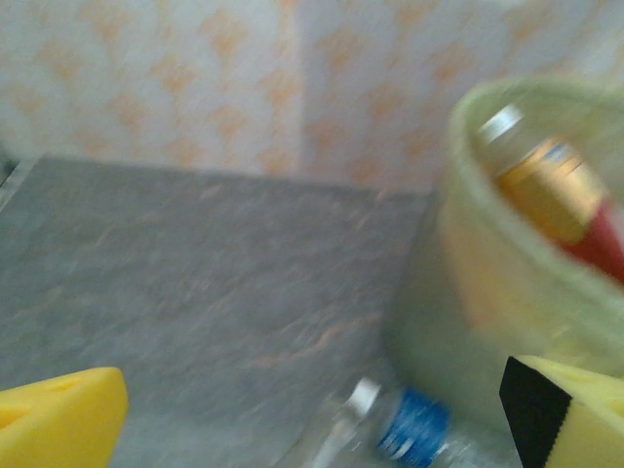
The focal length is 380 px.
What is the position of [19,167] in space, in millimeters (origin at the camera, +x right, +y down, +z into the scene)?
(-454, -107, 600)

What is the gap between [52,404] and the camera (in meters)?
0.07

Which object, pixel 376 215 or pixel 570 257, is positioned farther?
pixel 376 215

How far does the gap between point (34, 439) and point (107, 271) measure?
467mm

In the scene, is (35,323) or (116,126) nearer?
(35,323)

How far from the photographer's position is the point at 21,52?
1.588ft

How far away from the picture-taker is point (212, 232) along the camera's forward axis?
0.55 m

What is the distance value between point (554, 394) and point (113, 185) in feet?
2.04

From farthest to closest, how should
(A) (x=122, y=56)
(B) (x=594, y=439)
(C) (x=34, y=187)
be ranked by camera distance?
1. (C) (x=34, y=187)
2. (A) (x=122, y=56)
3. (B) (x=594, y=439)

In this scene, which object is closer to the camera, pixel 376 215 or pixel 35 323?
pixel 35 323

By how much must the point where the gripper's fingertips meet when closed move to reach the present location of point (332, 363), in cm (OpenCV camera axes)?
(2.9, 11.4, 35.1)

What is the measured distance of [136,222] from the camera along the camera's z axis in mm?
540

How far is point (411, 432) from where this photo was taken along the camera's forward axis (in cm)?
34.8

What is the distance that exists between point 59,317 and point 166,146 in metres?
0.28

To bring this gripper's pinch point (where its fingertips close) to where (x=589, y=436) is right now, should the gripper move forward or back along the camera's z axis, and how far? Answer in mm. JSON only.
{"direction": "back", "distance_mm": 28}

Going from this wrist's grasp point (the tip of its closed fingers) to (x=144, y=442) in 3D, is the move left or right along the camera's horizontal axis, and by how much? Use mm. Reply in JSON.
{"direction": "left", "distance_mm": 159}

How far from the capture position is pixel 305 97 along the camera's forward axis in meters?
0.53

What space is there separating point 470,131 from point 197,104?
37.3 centimetres

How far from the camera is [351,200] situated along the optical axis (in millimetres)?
623

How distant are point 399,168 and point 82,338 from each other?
19.57 inches

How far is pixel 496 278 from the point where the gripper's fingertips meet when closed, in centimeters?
18.7

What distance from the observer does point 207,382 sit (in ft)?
1.35

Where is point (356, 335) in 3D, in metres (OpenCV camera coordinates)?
(0.060, 0.124, 0.470)

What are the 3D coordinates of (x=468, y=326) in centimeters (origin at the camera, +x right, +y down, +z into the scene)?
(12.1, 6.9, 28.7)

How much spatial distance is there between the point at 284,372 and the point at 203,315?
0.393 feet

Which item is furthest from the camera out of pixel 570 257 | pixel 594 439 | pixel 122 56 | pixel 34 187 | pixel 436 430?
pixel 34 187

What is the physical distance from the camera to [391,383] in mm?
438
